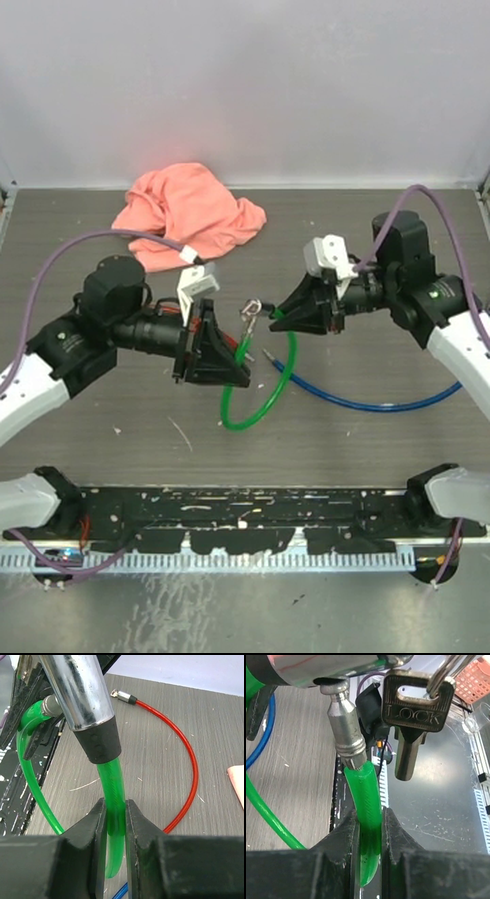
<question>What distance is there between the key at column 410, row 713 and the chrome lock barrel at column 320, row 660? Use centimetres. Round it.</question>
<answer>3</answer>
<question>What distance is the chrome lock barrel at column 320, row 660 from the camera at? Use centimetres. Round it.</question>
<answer>8</answer>
<question>distance camera the key at column 410, row 713
Use centimetres. Round it.</question>
<answer>7</answer>
<question>Where along the depth axis is the point at column 386, row 841, counting from the camera? Use centimetres. Round it.</question>
<answer>9</answer>
<question>Report the depth value at the point at column 411, row 799. Use centimetres. Round it.</question>
<answer>57</answer>
<question>Which is further off, the point at column 357, row 806 or the point at column 316, row 733?</question>
<answer>point at column 316, row 733</answer>
